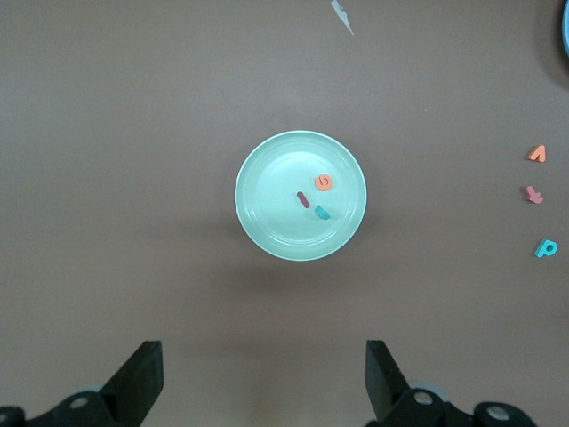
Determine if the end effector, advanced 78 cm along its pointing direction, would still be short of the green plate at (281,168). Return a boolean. False
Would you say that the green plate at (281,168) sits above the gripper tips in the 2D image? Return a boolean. True
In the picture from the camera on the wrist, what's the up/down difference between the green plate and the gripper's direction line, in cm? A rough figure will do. 10 cm up
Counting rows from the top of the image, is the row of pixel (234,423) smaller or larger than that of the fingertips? Larger
